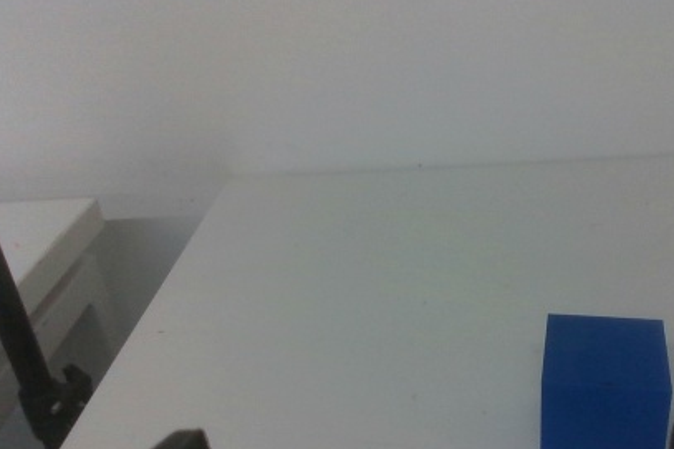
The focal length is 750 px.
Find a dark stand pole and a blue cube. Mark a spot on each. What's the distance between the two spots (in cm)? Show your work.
Dark stand pole: at (53, 400), depth ≈ 45.2 cm
Blue cube: at (606, 371), depth ≈ 30.6 cm
Difference across the image ≈ 29.8 cm
Depth difference = 45.2 − 30.6 = 14.6 cm
Straight-line distance = √(difference across the image² + depth difference²) = √(29.8² + 14.6²) = 33.2 cm
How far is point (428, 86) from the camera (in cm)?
60.0
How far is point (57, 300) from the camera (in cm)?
59.1
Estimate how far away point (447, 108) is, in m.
0.61
